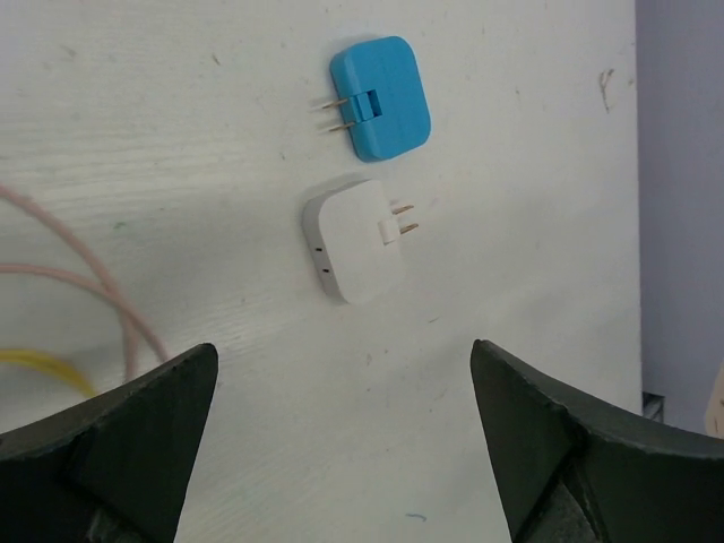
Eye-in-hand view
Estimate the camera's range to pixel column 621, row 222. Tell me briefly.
Roughly 52.5 centimetres.
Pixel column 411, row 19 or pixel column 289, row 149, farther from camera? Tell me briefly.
Pixel column 411, row 19 is deeper.
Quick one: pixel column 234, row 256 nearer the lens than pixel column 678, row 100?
Yes.
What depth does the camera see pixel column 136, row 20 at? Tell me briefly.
Somewhere near 18.3 centimetres.
